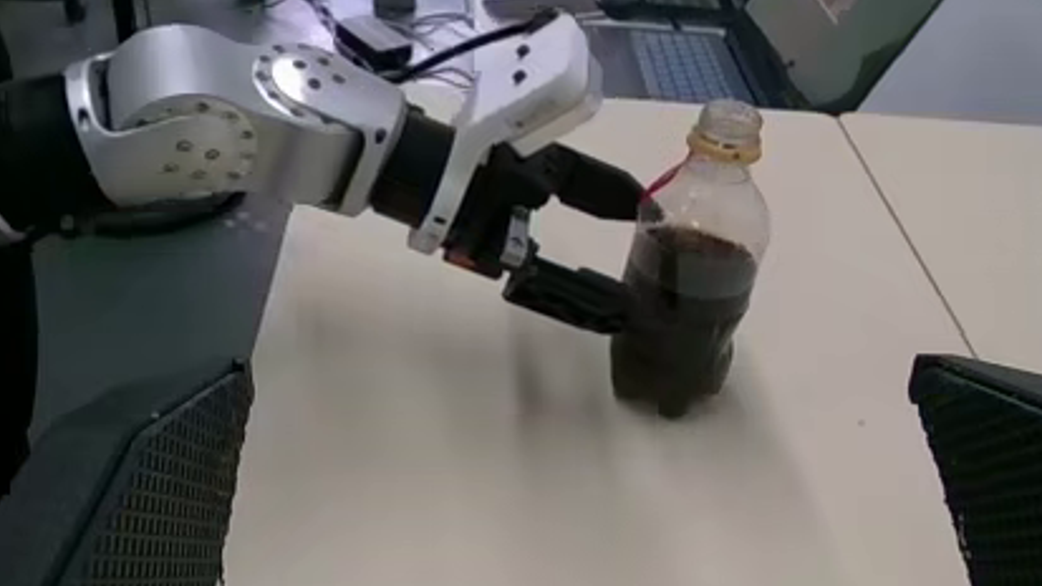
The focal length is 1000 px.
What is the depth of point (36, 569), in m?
0.06
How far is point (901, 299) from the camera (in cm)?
55.7
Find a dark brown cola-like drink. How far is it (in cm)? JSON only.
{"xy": [687, 279], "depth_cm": 43.5}
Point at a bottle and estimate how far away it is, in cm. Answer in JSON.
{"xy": [705, 215], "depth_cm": 42.8}
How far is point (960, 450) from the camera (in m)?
0.10
